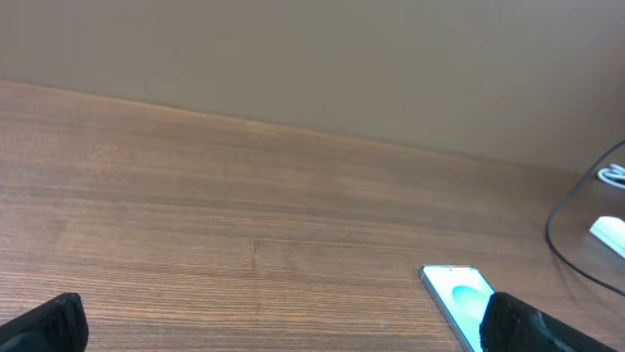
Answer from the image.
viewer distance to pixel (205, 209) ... 40 centimetres
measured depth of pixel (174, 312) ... 29 centimetres
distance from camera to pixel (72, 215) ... 34 centimetres
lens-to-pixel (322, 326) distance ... 32 centimetres
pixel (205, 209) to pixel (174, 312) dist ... 13 centimetres
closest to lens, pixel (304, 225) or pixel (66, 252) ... Pixel (66, 252)
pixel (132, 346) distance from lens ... 26 centimetres
